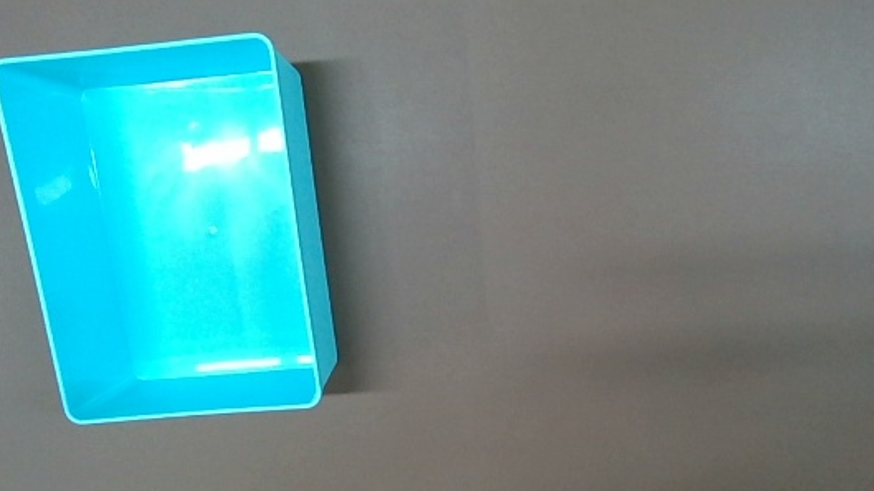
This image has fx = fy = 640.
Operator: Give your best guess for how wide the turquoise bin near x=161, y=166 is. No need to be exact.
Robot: 251mm
